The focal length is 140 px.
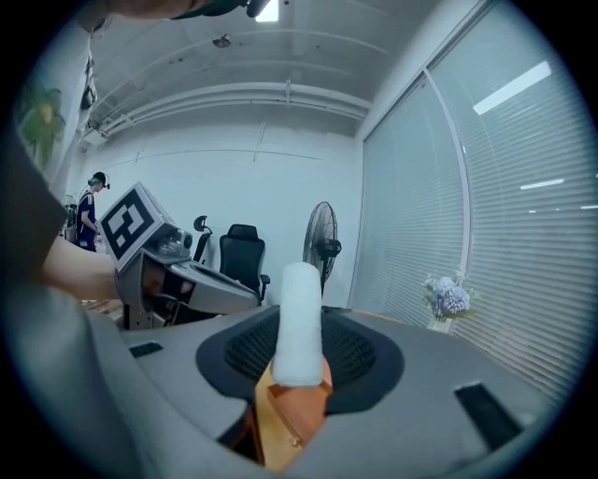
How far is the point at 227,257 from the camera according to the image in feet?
4.934

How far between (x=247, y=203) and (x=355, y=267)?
1.486 metres

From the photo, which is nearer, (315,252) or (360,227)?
(315,252)

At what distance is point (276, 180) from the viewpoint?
5.545 feet

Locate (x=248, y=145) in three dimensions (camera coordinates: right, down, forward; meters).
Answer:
(-0.708, -1.260, 1.673)

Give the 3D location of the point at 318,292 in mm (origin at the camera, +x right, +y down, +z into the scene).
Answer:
(15, 46, 112)

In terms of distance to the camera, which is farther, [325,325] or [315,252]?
[315,252]

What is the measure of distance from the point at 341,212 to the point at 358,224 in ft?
0.967

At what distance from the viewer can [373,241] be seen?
47.38 inches

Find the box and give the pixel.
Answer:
(290, 412)

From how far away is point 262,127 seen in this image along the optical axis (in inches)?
66.42

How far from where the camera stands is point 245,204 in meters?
1.668

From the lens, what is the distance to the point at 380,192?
114.6 centimetres

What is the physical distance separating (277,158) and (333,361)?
1.989 metres

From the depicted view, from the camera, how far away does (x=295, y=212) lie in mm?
1698

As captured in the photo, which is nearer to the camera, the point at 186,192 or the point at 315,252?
the point at 315,252

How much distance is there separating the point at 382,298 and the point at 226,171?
221.1 centimetres

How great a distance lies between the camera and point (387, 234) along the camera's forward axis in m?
1.014
